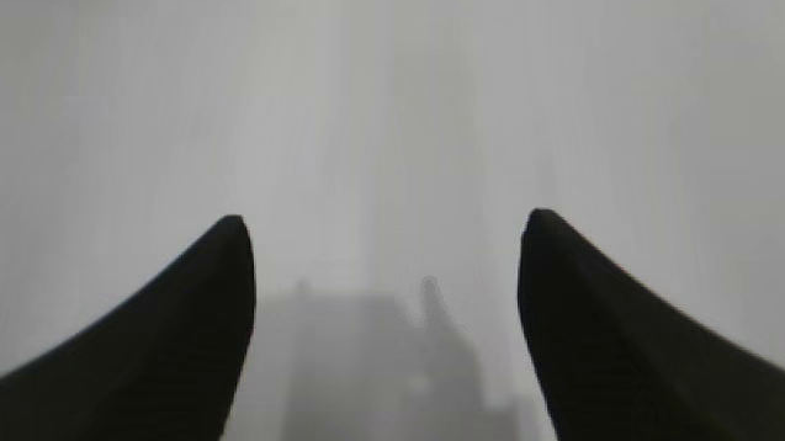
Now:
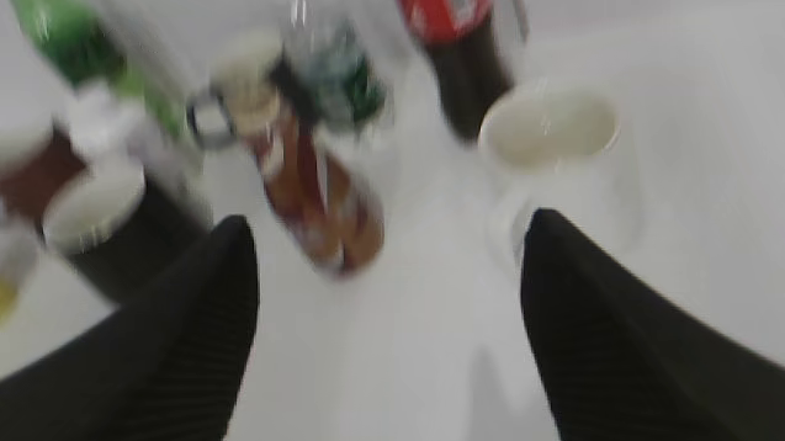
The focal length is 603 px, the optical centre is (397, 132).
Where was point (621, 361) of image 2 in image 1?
on the gripper
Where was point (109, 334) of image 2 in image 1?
on the gripper
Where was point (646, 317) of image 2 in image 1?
on the gripper
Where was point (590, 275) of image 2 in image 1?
on the gripper
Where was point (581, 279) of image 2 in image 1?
on the gripper
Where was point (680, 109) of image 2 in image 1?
out of view
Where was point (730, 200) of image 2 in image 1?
out of view
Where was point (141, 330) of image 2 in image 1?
on the gripper
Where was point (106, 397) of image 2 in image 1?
on the gripper
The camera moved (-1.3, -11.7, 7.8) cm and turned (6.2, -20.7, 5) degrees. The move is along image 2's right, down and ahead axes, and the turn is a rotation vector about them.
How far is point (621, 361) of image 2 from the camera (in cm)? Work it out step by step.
Match in image 1: it moves with the camera, so can't triangulate
Depth ~ 7.8 cm
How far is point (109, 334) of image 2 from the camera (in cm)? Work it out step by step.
Match in image 1: it moves with the camera, so can't triangulate
Depth ~ 7.7 cm
